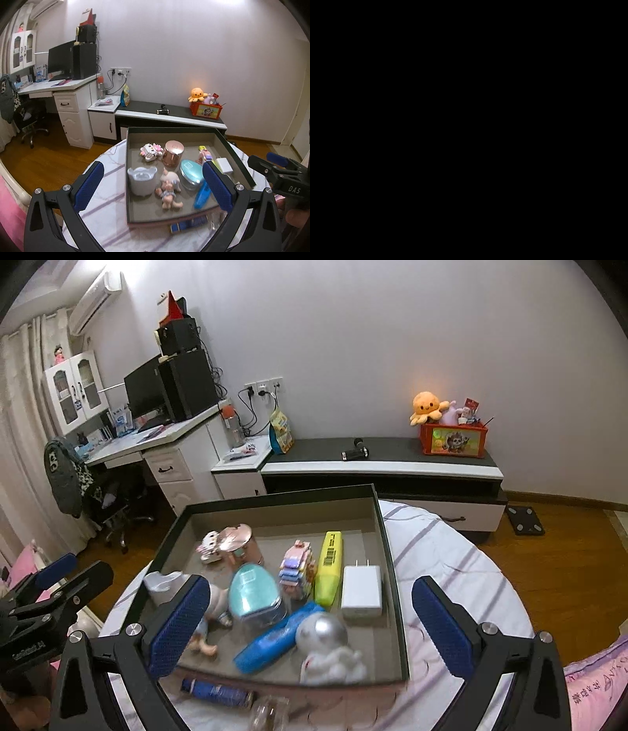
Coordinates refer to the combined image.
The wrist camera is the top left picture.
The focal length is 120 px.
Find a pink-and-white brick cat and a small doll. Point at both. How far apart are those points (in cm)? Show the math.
Pink-and-white brick cat: at (151, 151), depth ≈ 28.4 cm
Small doll: at (169, 187), depth ≈ 19.7 cm
Difference across the image ≈ 5.9 cm
Depth difference = 28.4 − 19.7 = 8.7 cm
Straight-line distance = √(difference across the image² + depth difference²) = √(5.9² + 8.7²) = 10.5 cm
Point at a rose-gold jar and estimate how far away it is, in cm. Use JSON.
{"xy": [173, 154], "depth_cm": 25.5}
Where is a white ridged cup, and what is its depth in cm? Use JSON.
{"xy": [142, 180], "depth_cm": 19.6}
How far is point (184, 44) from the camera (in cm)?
101.6
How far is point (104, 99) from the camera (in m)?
1.250
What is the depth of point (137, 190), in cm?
20.2
